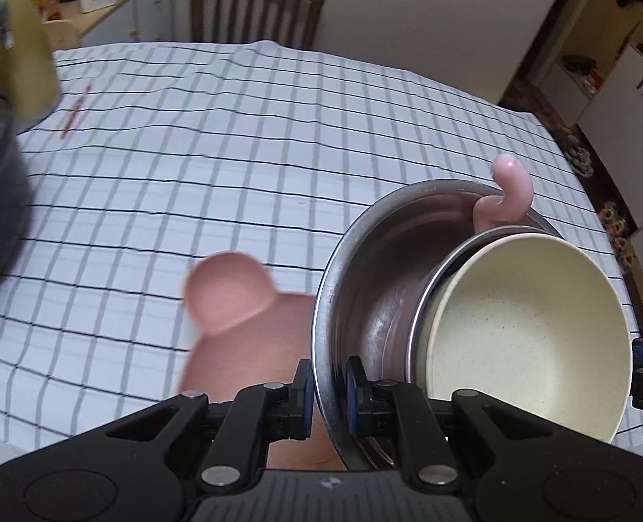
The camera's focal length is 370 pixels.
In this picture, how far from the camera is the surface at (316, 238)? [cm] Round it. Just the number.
38
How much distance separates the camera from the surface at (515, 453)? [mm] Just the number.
59
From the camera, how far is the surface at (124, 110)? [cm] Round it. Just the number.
45
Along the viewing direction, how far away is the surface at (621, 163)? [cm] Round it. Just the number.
171
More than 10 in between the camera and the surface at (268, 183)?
yes
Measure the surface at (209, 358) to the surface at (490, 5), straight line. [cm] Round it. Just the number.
137
